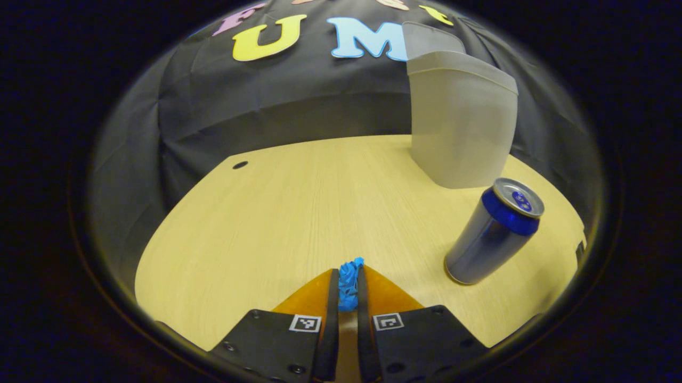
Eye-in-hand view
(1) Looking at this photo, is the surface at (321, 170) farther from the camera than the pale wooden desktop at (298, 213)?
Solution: yes
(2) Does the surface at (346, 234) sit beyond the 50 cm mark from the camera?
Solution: no
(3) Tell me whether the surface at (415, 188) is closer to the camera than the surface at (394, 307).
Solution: no
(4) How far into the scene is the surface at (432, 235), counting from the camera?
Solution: 20.0 cm
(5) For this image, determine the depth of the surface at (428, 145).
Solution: 29.9 cm
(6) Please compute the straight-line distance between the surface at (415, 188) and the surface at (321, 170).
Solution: 21.4 cm
